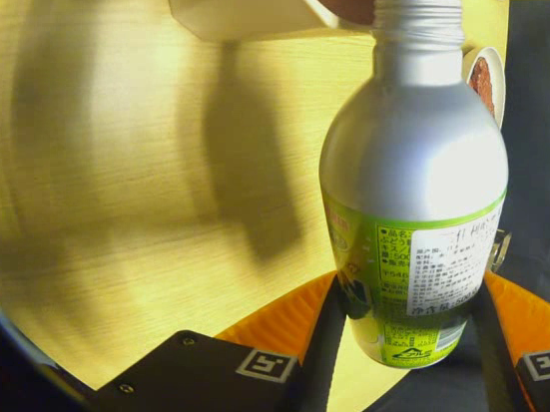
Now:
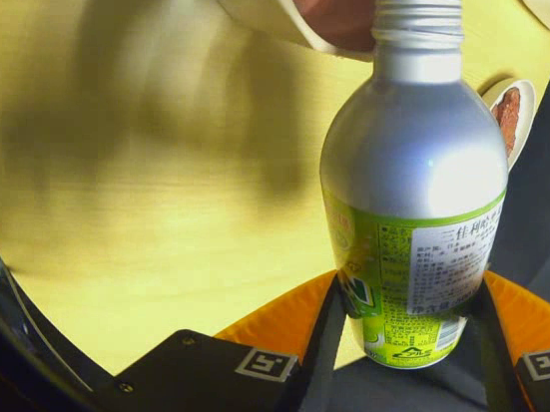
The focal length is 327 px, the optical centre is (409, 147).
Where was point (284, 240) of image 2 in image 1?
[318, 260]
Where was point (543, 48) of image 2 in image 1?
[494, 14]
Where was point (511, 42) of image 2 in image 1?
[465, 13]
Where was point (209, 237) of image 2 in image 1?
[241, 278]
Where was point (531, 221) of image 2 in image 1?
[532, 183]
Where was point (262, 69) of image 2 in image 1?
[245, 82]
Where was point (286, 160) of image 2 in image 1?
[296, 173]
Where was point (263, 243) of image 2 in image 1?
[297, 269]
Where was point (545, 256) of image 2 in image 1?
out of view
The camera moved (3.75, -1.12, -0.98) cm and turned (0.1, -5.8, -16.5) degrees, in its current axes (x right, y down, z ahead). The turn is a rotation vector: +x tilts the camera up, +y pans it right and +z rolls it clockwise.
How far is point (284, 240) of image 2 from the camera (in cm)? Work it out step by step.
Same point in image 1: (318, 260)
Lens distortion: too large to triangulate
Estimated depth ≈ 30.0 cm
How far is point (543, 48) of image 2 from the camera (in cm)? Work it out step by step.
Same point in image 1: (494, 14)
Lens distortion: too large to triangulate
Estimated depth ≈ 50.5 cm
